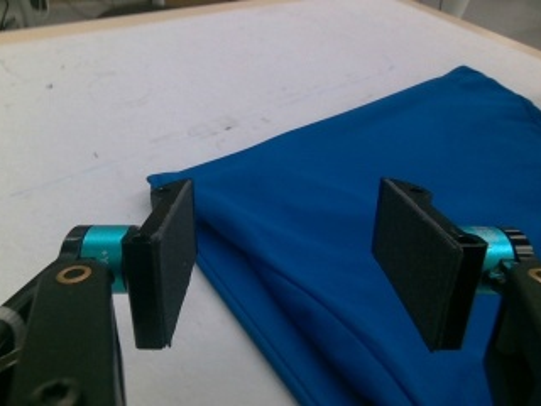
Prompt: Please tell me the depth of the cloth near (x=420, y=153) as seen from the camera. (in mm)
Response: About 278 mm.

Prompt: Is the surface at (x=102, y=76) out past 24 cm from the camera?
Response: yes

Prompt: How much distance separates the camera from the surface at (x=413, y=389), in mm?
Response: Around 154 mm.

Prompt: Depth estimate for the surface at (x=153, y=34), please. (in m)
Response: 0.378 m, roughly.

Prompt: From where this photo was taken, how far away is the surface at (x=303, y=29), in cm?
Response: It's roughly 44.0 cm from the lens.

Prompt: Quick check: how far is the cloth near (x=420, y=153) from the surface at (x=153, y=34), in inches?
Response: Around 11.4 in, point to point.

